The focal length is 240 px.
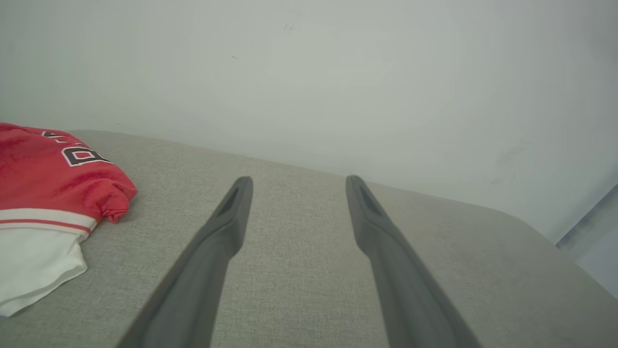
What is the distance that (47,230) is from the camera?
0.205 m

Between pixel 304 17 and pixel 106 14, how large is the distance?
16.63 inches

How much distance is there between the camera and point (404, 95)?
596 millimetres

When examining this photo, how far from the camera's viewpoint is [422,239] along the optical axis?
377 mm

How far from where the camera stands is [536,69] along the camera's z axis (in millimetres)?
580

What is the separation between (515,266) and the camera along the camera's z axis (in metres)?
0.385

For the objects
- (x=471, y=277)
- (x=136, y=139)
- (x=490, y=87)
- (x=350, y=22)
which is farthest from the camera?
(x=490, y=87)

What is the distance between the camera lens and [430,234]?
0.396m

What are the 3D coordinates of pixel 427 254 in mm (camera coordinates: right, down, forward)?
(179, 132, 346)

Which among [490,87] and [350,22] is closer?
[350,22]

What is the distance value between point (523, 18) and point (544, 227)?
2.668 feet

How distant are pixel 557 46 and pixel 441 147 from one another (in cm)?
37.4

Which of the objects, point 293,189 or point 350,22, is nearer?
point 293,189

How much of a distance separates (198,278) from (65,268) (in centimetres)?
23.3

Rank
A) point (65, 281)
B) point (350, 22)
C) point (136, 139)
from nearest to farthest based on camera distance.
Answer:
point (65, 281)
point (136, 139)
point (350, 22)

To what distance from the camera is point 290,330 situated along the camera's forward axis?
0.213m

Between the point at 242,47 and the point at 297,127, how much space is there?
0.744 ft

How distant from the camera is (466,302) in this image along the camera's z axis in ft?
0.952

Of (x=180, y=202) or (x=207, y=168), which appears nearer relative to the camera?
(x=180, y=202)

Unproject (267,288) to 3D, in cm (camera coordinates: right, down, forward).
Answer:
(-4.1, 12.5, 23.9)

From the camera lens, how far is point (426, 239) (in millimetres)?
380

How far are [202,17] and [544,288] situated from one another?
81.1 centimetres

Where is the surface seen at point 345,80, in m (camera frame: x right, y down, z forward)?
(0.093, -0.209, 0.569)
